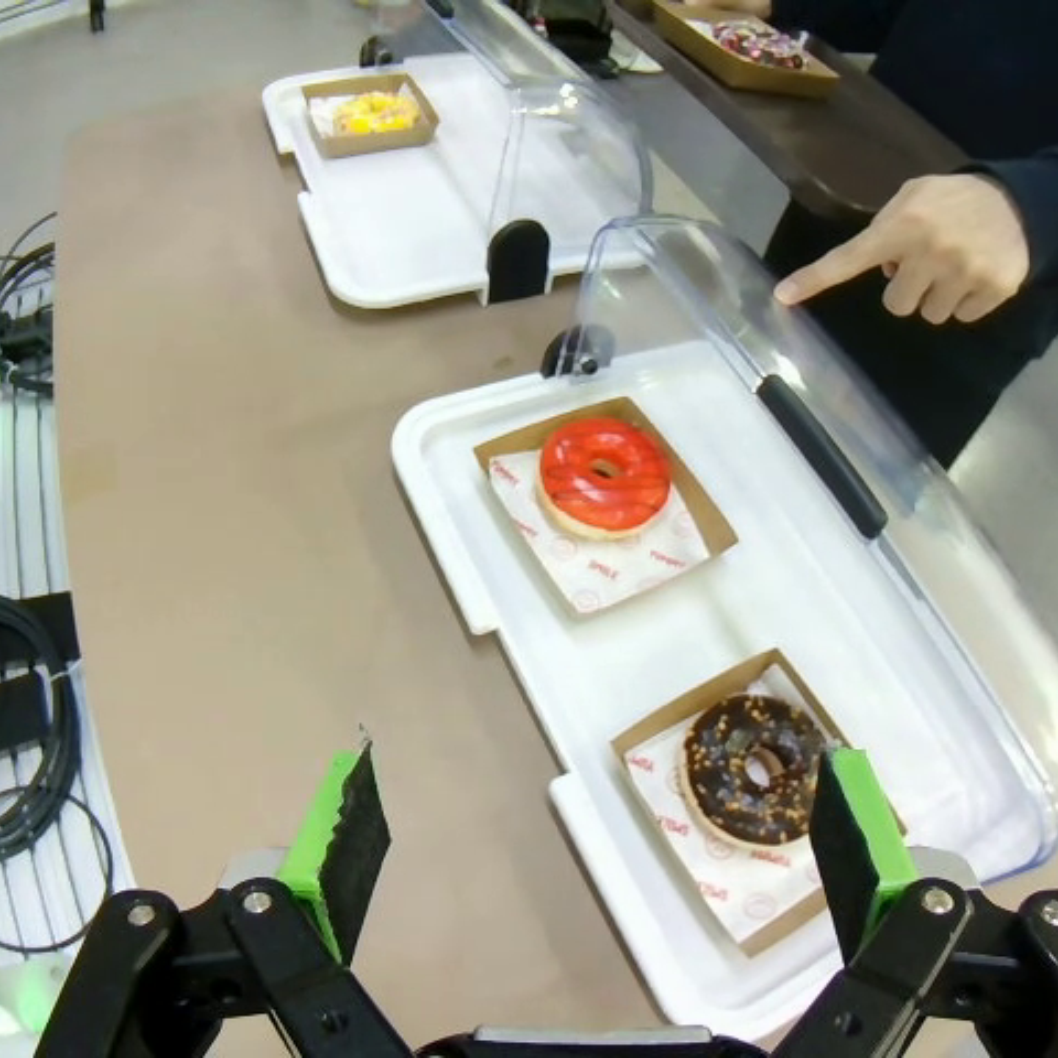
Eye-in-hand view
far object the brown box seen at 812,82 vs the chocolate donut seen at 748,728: The brown box.
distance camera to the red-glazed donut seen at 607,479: 21 in.
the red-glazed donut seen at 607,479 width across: 3 in.
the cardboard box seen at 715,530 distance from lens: 21 in.
